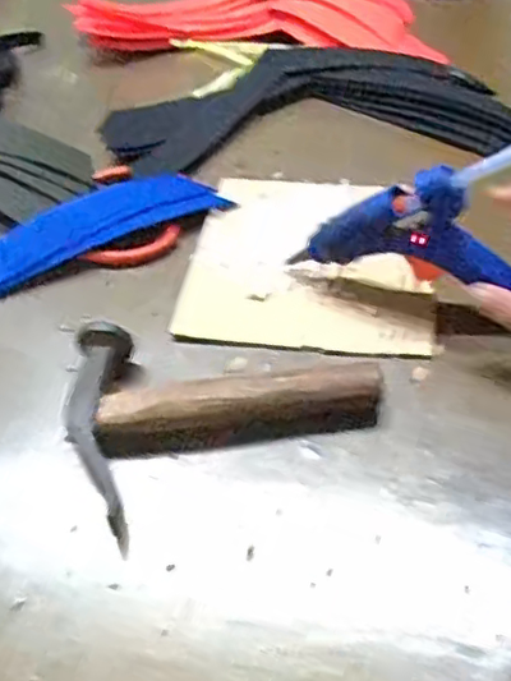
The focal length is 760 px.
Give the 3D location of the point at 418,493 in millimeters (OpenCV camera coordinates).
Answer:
(83, 78, 384)

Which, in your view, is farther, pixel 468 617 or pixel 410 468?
pixel 410 468

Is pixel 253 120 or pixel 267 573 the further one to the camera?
pixel 253 120

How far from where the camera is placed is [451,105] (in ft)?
1.963

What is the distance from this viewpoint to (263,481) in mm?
393

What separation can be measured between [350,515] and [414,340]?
0.121 m

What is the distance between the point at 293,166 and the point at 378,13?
0.212 metres

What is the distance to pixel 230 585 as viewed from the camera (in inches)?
14.08

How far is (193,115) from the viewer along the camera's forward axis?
0.625m

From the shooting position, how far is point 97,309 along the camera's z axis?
48.9 centimetres

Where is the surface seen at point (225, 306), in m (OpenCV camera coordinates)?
(-0.018, -0.022, 0.482)

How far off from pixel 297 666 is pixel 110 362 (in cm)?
18.9

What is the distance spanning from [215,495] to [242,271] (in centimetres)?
16.6

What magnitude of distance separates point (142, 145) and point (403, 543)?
38.0 centimetres

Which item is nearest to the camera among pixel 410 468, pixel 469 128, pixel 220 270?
pixel 410 468

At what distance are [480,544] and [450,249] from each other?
164 mm

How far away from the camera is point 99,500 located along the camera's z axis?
0.391m

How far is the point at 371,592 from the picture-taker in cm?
35.4

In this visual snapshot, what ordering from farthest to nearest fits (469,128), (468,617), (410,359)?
(469,128) → (410,359) → (468,617)

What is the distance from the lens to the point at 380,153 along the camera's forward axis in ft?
1.897

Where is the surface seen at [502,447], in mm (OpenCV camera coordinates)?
(130, 56, 396)

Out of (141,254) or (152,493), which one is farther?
(141,254)

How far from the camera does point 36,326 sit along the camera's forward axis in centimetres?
48.5
